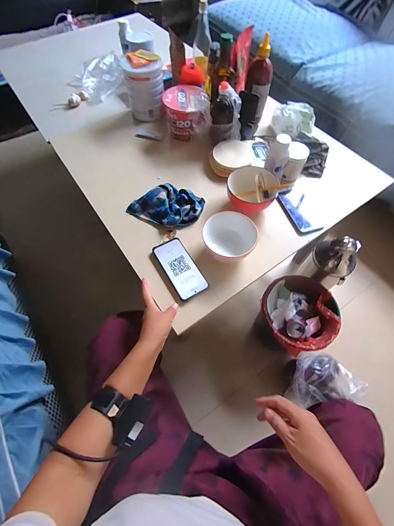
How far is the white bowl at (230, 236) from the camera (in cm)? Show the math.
Opposite edges: (201, 236), (258, 236)
Physical size across the line of sight ≈ 13.5 cm
Size in the image = 258 - 201 = 57 px
Focal length ≈ 250 px
Distance = focal length * physical size / size in the image = 250 * 13.5 / 57 = 59.2 cm
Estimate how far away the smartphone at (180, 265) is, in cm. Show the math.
Opposite edges: (163, 242), (196, 295)
Physical size across the line of sight ≈ 15.1 cm
Size in the image = sqrt((196 - 163)^2 + (295 - 242)^2) = 62 px
Distance = focal length * physical size / size in the image = 250 * 15.1 / 62 = 60.9 cm
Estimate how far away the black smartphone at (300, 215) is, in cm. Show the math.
Opposite edges: (286, 191), (313, 233)
Physical size across the line of sight ≈ 13.7 cm
Size in the image = sqrt((313 - 286)^2 + (233 - 191)^2) = 50 px
Distance = focal length * physical size / size in the image = 250 * 13.7 / 50 = 68.5 cm
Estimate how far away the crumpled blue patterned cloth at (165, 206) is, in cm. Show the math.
Opposite edges: (135, 200), (197, 220)
Physical size across the line of sight ≈ 18.1 cm
Size in the image = sqrt((197 - 135)^2 + (220 - 200)^2) = 65 px
Distance = focal length * physical size / size in the image = 250 * 18.1 / 65 = 69.6 cm
